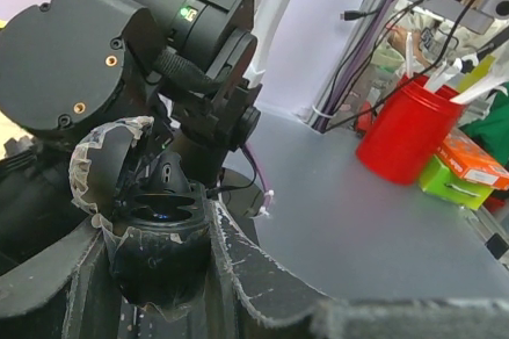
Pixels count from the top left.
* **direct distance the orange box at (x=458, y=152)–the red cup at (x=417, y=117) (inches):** 4.2
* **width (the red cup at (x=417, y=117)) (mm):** 100
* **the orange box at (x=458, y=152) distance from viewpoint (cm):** 71.3
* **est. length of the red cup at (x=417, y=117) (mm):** 149
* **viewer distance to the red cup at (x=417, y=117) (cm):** 67.7
